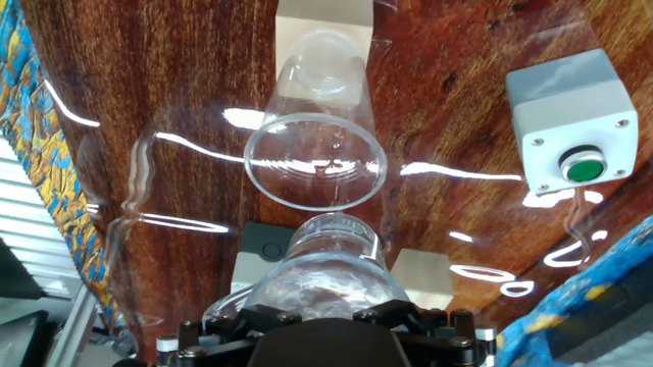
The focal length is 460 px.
the surface at <311, 27> camera distance ... 0.281 m.
estimated depth of the surface at <243, 62> ... 0.376 m.
nearer of the surface at <406, 175> and the surface at <407, 247> ... The surface at <406, 175>.
the surface at <479, 256> distance from viewpoint ... 0.582 m.
the surface at <388, 93>/the surface at <603, 243> closer to camera ... The surface at <388, 93>.
